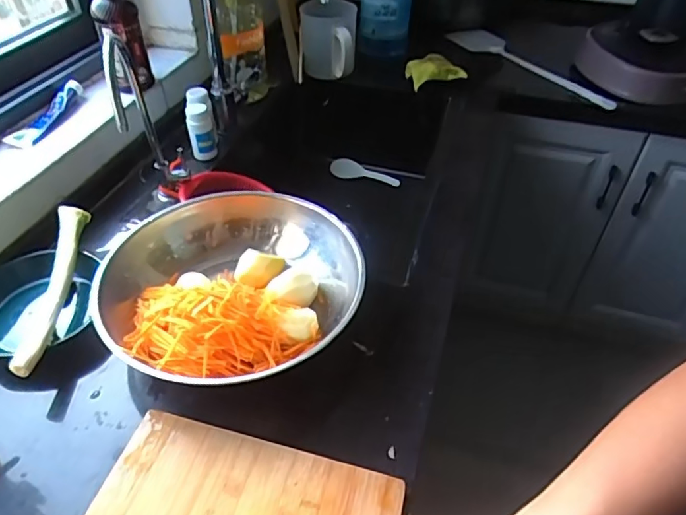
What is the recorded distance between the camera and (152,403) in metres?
0.573

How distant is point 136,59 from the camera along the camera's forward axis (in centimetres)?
89.8

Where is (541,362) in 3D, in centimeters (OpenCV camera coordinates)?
(57.9, 30.5, 151.8)

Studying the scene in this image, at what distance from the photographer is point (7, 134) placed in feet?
2.575

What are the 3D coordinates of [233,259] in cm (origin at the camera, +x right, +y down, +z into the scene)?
(-15.6, 0.3, 73.9)

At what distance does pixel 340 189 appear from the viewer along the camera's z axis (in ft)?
4.044

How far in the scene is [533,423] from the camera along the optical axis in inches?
63.59

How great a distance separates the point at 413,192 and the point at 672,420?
36.74 inches

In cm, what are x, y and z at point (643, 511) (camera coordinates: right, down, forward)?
(16.9, 14.3, 29.3)

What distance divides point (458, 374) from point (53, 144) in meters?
1.223

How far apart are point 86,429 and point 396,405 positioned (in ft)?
1.086

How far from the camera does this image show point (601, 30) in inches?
48.00

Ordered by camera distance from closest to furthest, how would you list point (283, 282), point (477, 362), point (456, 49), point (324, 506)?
point (324, 506) < point (283, 282) < point (456, 49) < point (477, 362)

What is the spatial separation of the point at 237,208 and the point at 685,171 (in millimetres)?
1019

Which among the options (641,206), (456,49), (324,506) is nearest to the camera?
(324,506)

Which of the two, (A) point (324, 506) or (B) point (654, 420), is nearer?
(B) point (654, 420)

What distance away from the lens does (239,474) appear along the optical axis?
1.599 ft

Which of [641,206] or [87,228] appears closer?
[87,228]

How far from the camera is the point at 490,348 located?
1.533 meters

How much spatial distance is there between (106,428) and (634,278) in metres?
1.286

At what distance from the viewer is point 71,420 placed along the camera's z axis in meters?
0.553

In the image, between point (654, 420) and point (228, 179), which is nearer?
point (654, 420)

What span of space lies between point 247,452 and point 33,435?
0.786 feet
